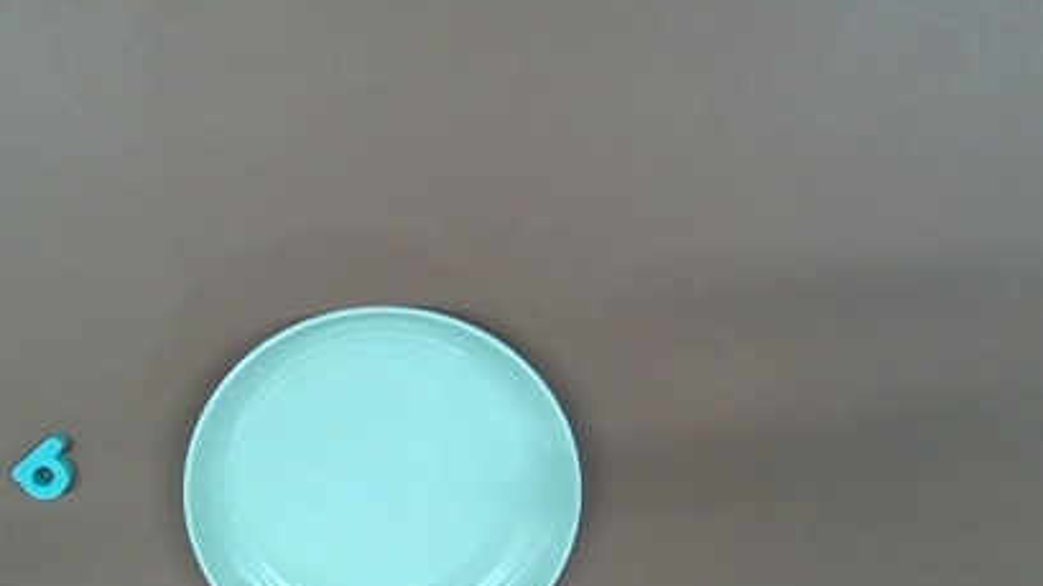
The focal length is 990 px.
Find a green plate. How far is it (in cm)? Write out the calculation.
Location: (383, 487)
Endpoints: (184, 491), (582, 491)
Size in the image = 582 - 184 = 398 px
True size: about 19.9 cm
Depth = focal length * true size / size in the image = 990 * 19.9 / 398 = 49.5 cm
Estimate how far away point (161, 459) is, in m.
0.507
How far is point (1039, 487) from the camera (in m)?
0.535
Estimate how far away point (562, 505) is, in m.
0.507
